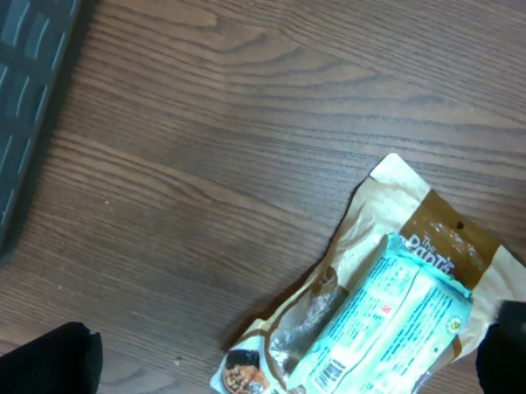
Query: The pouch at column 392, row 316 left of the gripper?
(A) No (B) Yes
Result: A
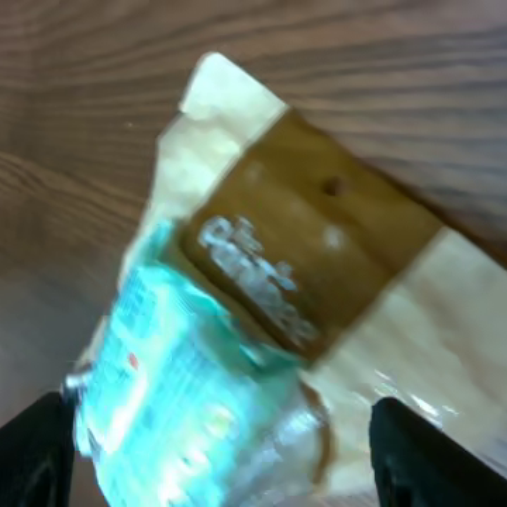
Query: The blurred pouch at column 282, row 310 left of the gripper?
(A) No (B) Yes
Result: A
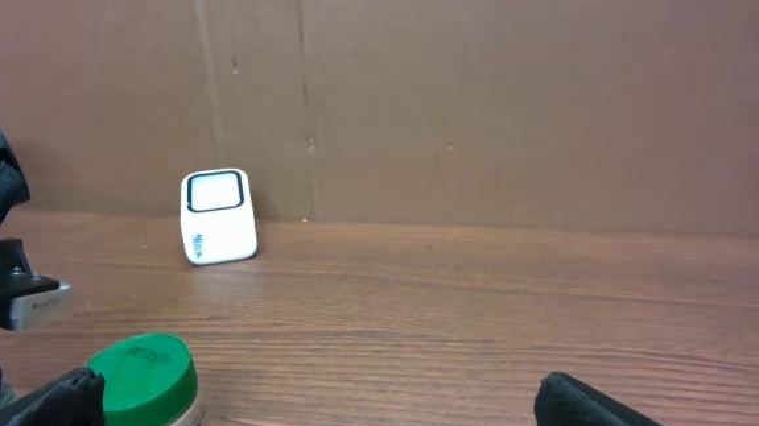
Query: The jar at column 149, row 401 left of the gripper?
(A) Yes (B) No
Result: A
